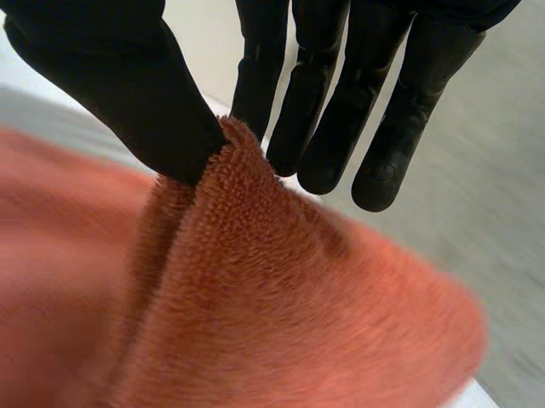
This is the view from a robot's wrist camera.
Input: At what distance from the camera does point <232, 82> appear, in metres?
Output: Approximately 0.821 m.
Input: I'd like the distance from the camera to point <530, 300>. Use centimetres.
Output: Estimated at 49.0 cm.
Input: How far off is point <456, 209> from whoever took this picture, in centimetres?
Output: 57.0 cm.
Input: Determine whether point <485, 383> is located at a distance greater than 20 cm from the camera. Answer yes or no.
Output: yes
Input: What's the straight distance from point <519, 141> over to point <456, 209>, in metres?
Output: 0.141 m or so.
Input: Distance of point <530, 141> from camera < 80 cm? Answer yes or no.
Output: yes
